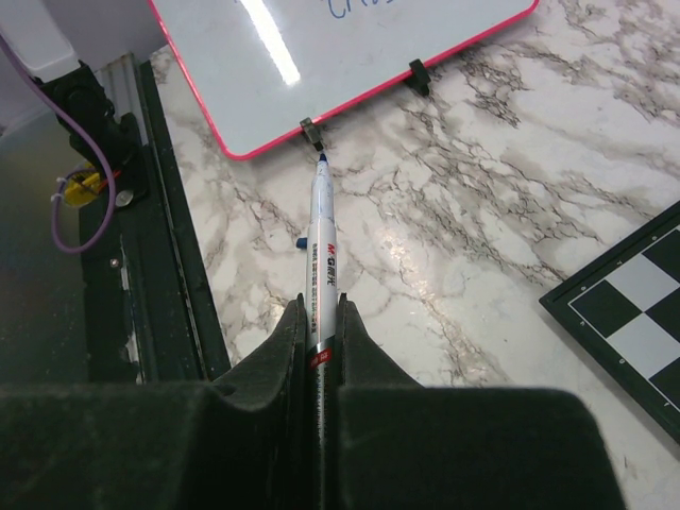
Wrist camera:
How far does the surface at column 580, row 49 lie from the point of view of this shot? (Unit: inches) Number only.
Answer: 18.4
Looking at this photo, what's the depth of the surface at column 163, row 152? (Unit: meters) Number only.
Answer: 0.610
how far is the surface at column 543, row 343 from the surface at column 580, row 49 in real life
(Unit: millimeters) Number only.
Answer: 350
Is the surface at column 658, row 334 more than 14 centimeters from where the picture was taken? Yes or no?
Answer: yes
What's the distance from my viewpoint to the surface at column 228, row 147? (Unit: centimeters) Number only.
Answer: 48.9
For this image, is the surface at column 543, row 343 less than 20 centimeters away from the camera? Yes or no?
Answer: no
